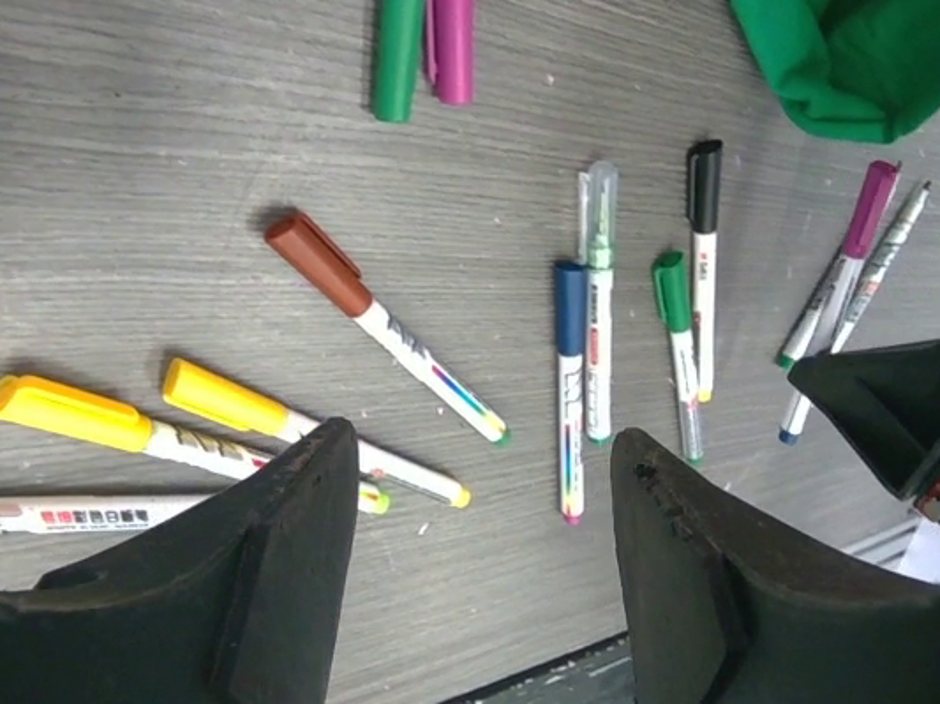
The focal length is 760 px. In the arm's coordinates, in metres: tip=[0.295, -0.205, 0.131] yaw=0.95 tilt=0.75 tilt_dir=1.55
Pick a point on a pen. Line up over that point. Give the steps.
Pen: pixel (298, 240)
Where the gripper would land: (253, 263)
Offset right in the picture ≈ 0.011 m
Offset up in the picture ≈ 0.008 m
Picture right, in the arm's axes = (cos(yaw), sin(yaw)) = (cos(0.95), sin(0.95)) = (0.582, 0.813)
Picture up, in the arm's axes = (-sin(yaw), cos(yaw)) = (-0.813, 0.582)
Move = offset right · picture right + offset up · picture up = 0.011 · (0.582, 0.813) + 0.008 · (-0.813, 0.582) = (0.000, 0.014) m
Target = tip + move = (0.295, -0.205) + (0.000, 0.014) = (0.295, -0.191) m
Length of the move = √(0.000² + 0.014²) = 0.014 m
Lined up to begin with (within 0.02 m)? 0.014 < 0.02, so yes
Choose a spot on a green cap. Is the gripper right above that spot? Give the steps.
Green cap: pixel (672, 292)
Where the gripper would land: (253, 263)
Offset right in the picture ≈ 0.185 m
Offset up in the picture ≈ -0.054 m
Picture right, in the arm's axes = (cos(yaw), sin(yaw)) = (cos(0.95), sin(0.95)) = (0.582, 0.813)
Picture up, in the arm's axes = (-sin(yaw), cos(yaw)) = (-0.813, 0.582)
Move = offset right · picture right + offset up · picture up = 0.185 · (0.582, 0.813) + (-0.054) · (-0.813, 0.582) = (0.152, 0.119) m
Target = tip + move = (0.295, -0.205) + (0.152, 0.119) = (0.447, -0.086) m
Length of the move = √(0.152² + 0.119²) = 0.193 m
Lined up (within 0.02 m)? 0.193 ≥ 0.02, so no
